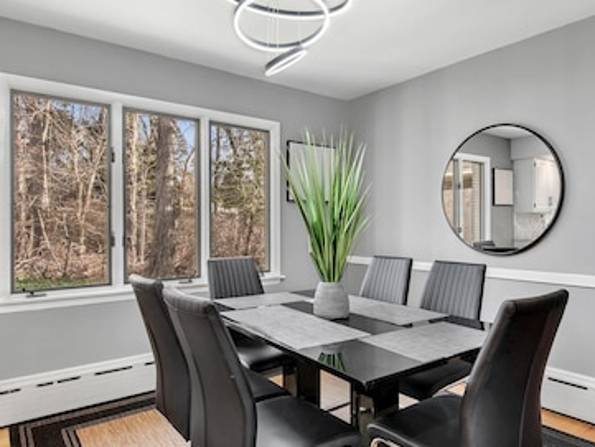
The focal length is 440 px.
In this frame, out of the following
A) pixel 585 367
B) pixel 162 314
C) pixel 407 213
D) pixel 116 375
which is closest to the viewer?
pixel 162 314

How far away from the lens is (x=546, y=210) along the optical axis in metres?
2.90

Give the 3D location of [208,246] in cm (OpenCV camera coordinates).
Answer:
(-73, 19, 384)

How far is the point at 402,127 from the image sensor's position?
4.10 meters

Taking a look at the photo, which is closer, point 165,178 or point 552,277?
point 552,277

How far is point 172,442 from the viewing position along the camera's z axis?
8.61ft

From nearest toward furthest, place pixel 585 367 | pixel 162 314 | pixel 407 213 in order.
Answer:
pixel 162 314
pixel 585 367
pixel 407 213

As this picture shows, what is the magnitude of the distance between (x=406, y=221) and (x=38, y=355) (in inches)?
119

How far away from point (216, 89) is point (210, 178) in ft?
2.53

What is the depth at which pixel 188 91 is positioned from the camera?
3.72 m

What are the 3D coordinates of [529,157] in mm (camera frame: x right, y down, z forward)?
(1708, -483, 3009)

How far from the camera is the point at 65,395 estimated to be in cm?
311

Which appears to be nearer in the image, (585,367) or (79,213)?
(585,367)

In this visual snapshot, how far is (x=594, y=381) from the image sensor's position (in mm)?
2572

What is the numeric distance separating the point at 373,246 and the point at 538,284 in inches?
69.3

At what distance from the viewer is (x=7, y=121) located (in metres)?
3.02

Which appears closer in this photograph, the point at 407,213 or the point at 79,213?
the point at 79,213

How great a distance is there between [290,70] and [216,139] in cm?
89

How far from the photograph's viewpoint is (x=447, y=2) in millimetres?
2550

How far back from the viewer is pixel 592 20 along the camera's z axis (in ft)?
8.62

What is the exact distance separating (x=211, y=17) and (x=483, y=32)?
1859mm

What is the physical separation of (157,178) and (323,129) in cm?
177

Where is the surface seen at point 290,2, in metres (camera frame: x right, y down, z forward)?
(-0.02, -1.34, 2.66)
